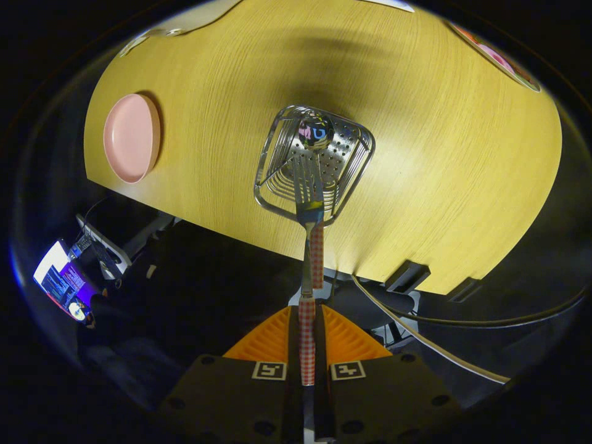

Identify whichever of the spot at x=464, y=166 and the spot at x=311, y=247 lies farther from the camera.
spot at x=464, y=166
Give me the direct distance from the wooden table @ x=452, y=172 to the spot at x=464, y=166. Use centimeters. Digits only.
2.0
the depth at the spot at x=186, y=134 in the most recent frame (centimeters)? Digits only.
25.4
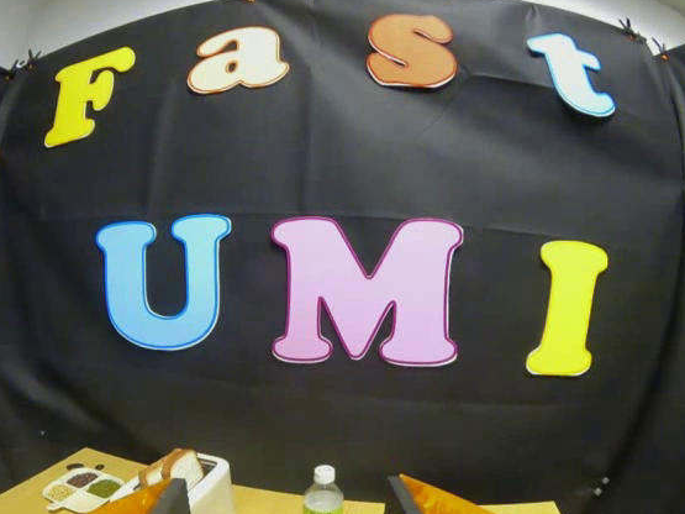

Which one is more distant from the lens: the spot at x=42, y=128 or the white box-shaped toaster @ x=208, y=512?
spot at x=42, y=128
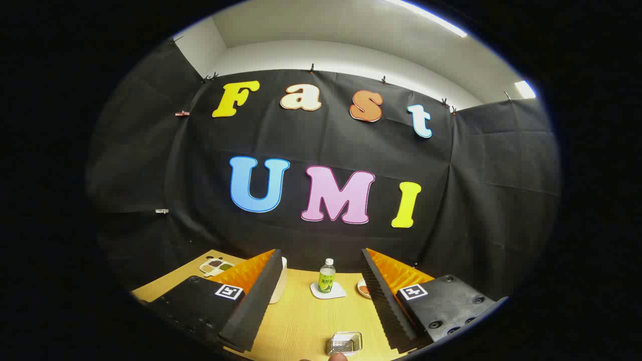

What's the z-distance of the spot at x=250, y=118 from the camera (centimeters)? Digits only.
78.7
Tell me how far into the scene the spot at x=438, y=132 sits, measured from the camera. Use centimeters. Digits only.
86.0
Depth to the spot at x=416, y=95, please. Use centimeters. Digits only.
84.3
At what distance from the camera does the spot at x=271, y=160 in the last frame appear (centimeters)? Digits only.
79.7
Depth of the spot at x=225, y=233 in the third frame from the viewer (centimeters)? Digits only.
80.7
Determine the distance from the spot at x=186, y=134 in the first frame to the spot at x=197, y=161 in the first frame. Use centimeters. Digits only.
5.6
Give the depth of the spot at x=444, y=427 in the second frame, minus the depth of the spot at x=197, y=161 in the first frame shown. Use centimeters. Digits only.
44.9
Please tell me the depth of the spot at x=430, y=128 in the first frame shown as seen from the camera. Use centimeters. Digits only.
16.5
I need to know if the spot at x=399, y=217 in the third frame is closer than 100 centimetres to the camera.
yes
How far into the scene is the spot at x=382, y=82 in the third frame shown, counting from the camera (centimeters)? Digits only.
82.4
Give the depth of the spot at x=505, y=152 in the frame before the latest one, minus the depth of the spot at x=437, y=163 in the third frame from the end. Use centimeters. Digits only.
55.6
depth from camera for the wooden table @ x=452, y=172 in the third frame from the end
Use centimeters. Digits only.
18.5
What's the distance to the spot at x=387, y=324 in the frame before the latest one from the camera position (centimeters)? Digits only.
74.9
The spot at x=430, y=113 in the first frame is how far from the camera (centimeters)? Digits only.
15.3
